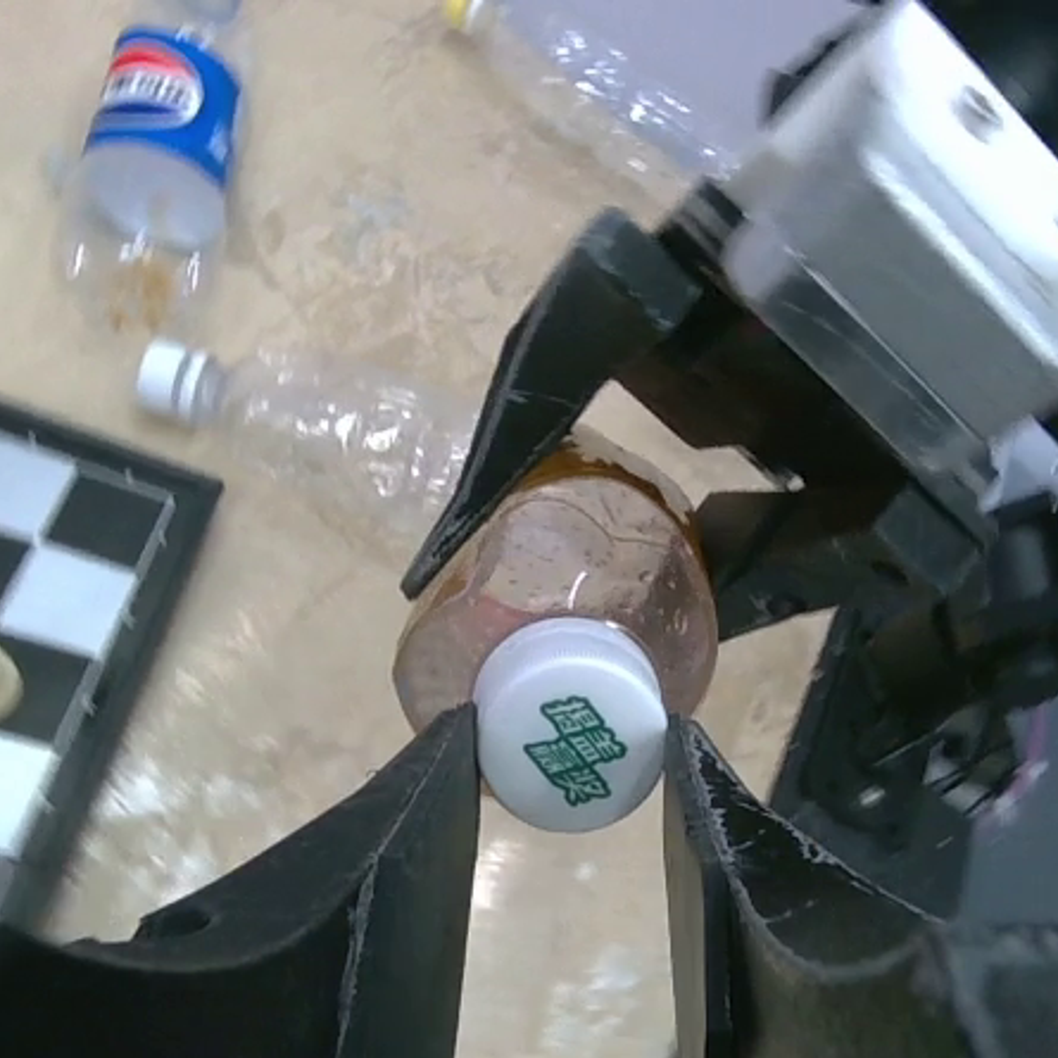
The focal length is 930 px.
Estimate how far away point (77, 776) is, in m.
0.31
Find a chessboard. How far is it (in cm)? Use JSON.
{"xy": [10, 512], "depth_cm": 33.6}
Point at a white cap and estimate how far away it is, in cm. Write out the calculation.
Location: (569, 695)
Edges: (570, 619), (570, 830)
Size in the image = 830 - 619 = 211 px
Physical size ≈ 3.3 cm
Depth = focal length × physical size / size in the image = 930 × 3.3 / 211 = 14.5 cm
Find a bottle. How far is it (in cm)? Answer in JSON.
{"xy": [146, 189], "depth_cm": 38.8}
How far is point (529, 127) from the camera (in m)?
0.60
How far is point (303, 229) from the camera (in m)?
0.48
